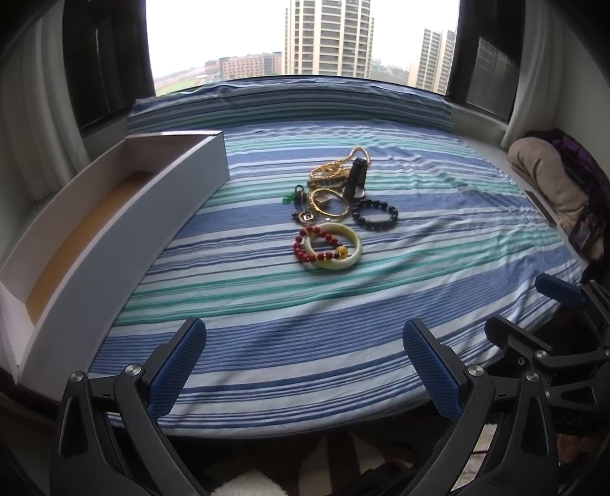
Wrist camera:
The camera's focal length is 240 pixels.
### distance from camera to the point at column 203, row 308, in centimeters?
25.1 centimeters

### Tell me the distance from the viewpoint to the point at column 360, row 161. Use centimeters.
34.5 centimeters

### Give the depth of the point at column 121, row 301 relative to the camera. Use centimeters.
23.5 centimeters

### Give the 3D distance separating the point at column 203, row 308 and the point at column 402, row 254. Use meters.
0.268 meters

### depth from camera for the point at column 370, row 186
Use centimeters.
41.6 centimeters

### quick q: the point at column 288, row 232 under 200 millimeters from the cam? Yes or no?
no

